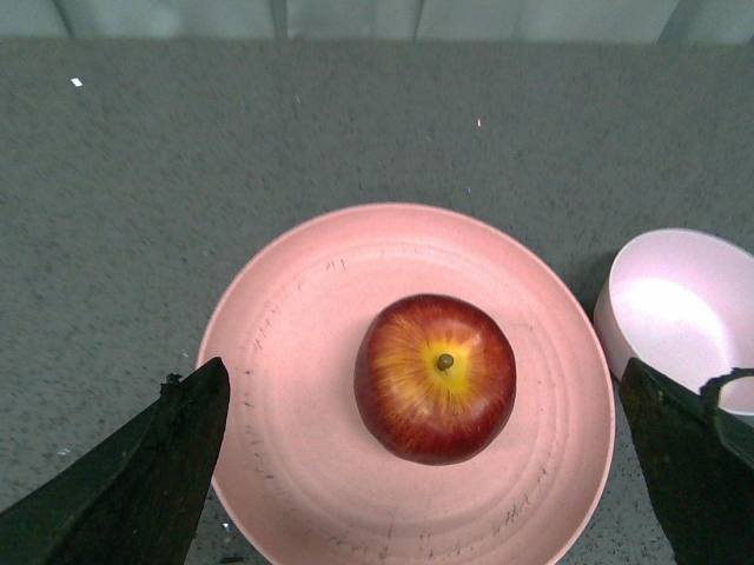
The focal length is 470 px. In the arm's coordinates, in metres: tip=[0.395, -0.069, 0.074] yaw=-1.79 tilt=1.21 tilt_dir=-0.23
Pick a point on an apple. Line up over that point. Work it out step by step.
Apple: pixel (436, 361)
Spot straight below the gripper: (379, 541)
Gap right in the picture ≈ 0.021 m
Gap up in the picture ≈ 0.055 m
Picture right, in the arm's axes = (cos(yaw), sin(yaw)) = (cos(-1.79), sin(-1.79)) = (-0.217, -0.976)
Picture up, in the arm's axes = (-sin(yaw), cos(yaw)) = (0.976, -0.217)
Move = gap right × picture right + gap up × picture up = 0.021 × (-0.217, -0.976) + 0.055 × (0.976, -0.217) = (0.049, -0.032) m
Target = tip + move = (0.395, -0.069) + (0.049, -0.032) = (0.444, -0.101) m
Length of the move = √(0.049² + (-0.032)²) = 0.059 m
Already lined up (within 0.02 m)? 0.059 ≥ 0.02, so no
